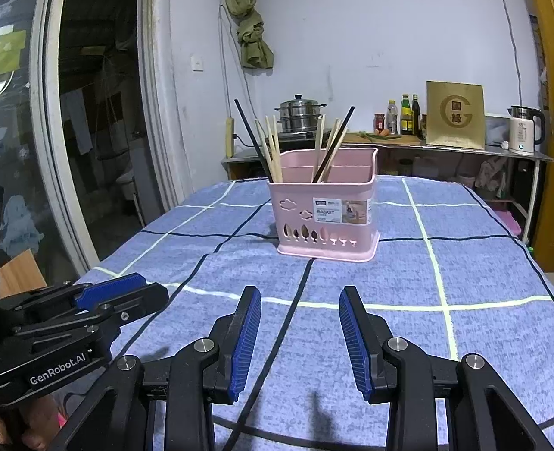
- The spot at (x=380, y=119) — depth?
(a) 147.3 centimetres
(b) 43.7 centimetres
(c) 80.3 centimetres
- (a) 147.3 centimetres
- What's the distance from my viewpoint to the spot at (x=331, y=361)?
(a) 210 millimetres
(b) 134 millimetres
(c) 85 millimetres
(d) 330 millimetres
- (a) 210 millimetres
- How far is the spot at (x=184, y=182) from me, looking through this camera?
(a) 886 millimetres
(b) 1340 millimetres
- (b) 1340 millimetres
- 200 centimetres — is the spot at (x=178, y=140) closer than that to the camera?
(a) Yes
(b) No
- (a) Yes
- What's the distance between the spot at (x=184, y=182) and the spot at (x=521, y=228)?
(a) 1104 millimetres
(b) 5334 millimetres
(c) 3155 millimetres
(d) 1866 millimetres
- (d) 1866 millimetres
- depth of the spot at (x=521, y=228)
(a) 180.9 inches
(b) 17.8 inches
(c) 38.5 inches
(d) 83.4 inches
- (c) 38.5 inches
